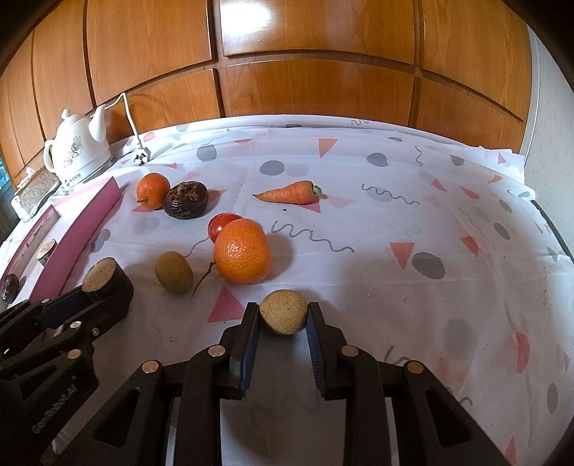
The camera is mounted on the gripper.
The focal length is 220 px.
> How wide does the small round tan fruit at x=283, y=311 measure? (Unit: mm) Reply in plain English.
The real-world width of the small round tan fruit at x=283, y=311 is close to 24 millimeters.
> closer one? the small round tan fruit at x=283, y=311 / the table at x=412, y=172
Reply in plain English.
Measured from the camera, the closer of the small round tan fruit at x=283, y=311 and the table at x=412, y=172 is the small round tan fruit.
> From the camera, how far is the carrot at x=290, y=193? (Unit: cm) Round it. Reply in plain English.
The distance between the lens and the carrot at x=290, y=193 is 20 centimeters.
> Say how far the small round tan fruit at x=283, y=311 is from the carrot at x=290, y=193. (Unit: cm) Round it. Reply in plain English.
The carrot at x=290, y=193 lies at a distance from the small round tan fruit at x=283, y=311 of about 12 centimeters.
